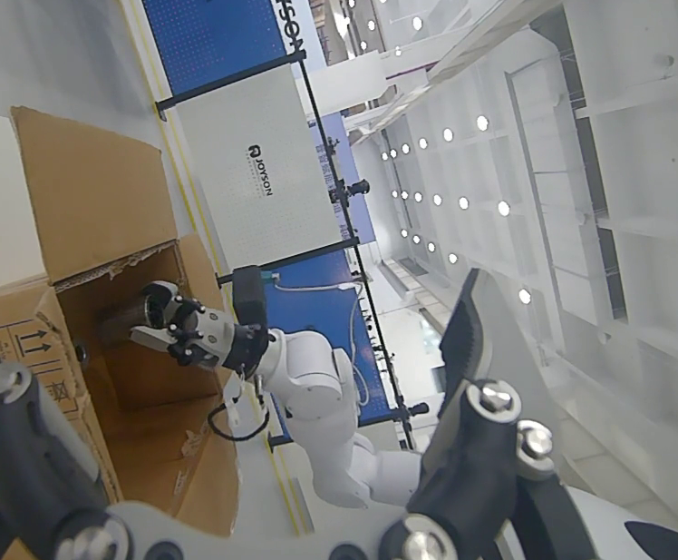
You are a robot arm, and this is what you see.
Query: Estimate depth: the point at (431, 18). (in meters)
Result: About 6.260 m
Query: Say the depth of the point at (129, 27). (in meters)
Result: About 2.777 m
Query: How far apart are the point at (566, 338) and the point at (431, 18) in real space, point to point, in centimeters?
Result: About 474.5 cm
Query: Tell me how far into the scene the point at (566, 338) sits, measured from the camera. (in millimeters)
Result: About 6171 mm
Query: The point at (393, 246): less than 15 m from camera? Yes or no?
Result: Yes
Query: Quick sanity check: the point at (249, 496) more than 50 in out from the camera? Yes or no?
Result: Yes
